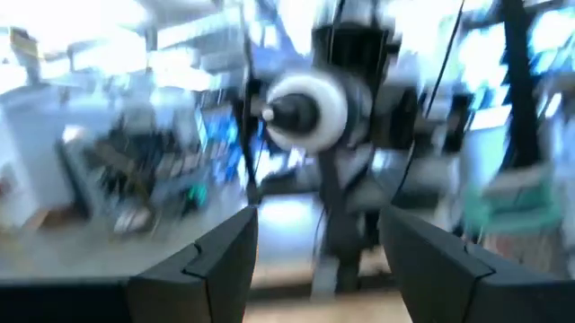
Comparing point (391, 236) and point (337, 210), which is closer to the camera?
point (391, 236)

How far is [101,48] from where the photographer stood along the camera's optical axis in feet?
12.878

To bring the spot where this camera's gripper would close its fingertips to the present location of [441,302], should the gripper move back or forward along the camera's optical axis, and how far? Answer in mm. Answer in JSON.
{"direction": "back", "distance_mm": 40}

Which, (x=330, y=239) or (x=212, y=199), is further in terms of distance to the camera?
(x=212, y=199)

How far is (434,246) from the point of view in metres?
0.072

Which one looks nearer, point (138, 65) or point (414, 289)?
point (414, 289)

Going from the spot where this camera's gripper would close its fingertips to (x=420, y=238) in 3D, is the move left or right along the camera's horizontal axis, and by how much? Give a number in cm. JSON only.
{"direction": "right", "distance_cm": 2.5}

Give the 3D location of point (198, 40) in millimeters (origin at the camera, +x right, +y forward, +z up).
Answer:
(-1270, 4001, 1714)

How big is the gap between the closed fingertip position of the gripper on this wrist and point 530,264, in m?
0.455

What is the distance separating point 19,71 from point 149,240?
2894mm

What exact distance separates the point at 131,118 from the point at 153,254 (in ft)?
6.583

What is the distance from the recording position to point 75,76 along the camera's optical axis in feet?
13.194

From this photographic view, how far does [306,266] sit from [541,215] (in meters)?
0.490

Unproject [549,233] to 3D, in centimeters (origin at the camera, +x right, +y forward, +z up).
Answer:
(36.2, 40.2, -9.6)

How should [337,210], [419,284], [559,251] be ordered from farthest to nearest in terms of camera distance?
[337,210] > [559,251] > [419,284]

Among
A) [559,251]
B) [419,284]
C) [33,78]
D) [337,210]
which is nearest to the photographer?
[419,284]

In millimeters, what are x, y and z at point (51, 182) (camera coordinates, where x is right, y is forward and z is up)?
(-3421, 4131, -257)

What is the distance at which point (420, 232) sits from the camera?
81 mm

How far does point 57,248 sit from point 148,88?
265.0 centimetres

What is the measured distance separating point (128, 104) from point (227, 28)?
70.20 inches

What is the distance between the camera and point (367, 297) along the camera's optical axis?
1.952ft

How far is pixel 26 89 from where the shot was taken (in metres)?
3.969

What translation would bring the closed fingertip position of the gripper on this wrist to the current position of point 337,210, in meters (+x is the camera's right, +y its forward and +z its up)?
(0.088, 0.493, -0.076)

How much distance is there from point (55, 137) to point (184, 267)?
523.0 centimetres

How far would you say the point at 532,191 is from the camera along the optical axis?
1.417 feet

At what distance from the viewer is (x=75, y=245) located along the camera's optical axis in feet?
13.616

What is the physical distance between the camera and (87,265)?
11.240ft
